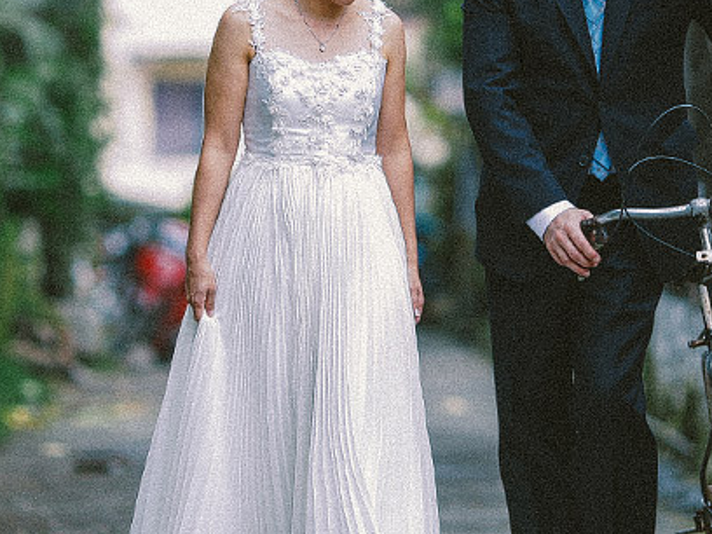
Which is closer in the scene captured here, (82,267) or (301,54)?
(301,54)

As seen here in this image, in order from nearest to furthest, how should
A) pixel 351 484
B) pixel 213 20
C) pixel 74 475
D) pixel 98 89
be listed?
1. pixel 351 484
2. pixel 74 475
3. pixel 98 89
4. pixel 213 20

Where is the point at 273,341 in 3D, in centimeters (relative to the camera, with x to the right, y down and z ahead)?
(-24, 22, 1115)

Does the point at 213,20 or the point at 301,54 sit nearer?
the point at 301,54

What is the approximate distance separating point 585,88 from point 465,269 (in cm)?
3792

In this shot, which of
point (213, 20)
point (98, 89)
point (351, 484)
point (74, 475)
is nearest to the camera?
point (351, 484)

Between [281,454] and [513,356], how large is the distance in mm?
783

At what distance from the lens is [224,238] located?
37.2 ft

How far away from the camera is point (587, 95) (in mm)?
10586

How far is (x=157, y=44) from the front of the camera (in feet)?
204

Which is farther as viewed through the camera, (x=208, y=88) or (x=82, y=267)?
(x=82, y=267)

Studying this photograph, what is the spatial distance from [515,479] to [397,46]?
1474mm

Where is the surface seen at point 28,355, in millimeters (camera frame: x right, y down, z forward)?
(-2854, 768, 33526)

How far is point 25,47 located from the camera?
35701 millimetres

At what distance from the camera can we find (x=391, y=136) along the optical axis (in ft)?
37.7

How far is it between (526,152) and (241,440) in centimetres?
138

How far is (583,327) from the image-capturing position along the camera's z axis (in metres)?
10.5

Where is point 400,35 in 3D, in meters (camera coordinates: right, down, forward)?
(0.13, -0.69, 11.49)

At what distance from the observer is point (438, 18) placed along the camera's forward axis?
47624mm

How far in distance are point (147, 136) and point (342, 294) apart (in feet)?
193

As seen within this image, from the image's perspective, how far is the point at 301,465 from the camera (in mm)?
10980

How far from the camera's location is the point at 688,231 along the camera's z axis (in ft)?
35.2

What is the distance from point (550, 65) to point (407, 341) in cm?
97
